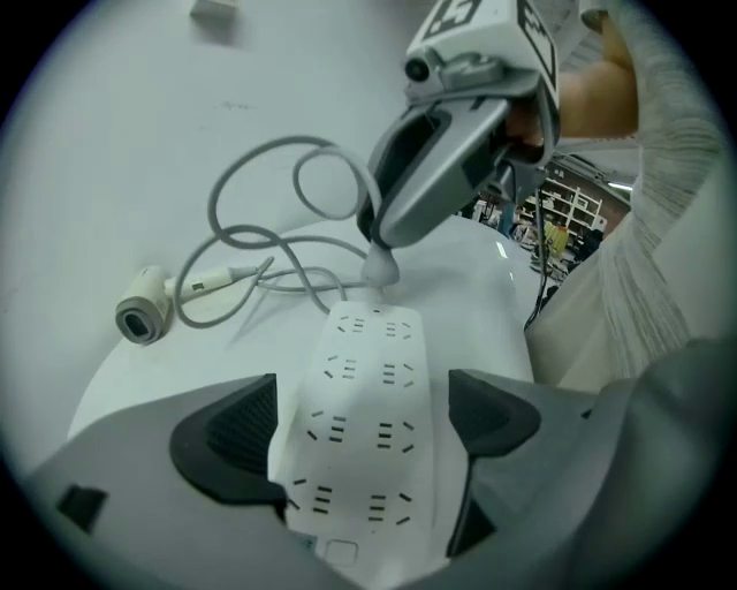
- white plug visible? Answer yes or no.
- Yes.
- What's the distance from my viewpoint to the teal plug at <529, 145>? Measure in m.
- I can't answer that: there isn't a teal plug in the photo.
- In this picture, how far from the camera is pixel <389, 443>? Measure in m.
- 0.080m.
